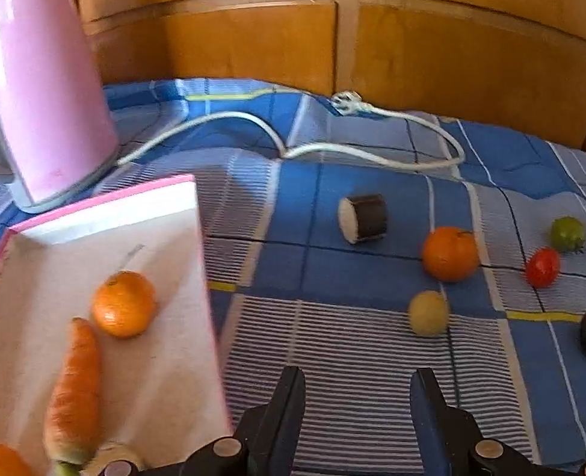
> Which is the closer of the two, the tangerine at (x=123, y=304) or the carrot at (x=74, y=390)?
a) the carrot
b) the tangerine
a
> Compute the depth of the spot at (x=465, y=309) in camera coordinates.
a) 8 inches
b) 4 inches
a
> So how far away from us is the spot at (x=342, y=451) in this picture?
a) 1 inch
b) 2 inches
c) 3 inches
d) 6 inches
d
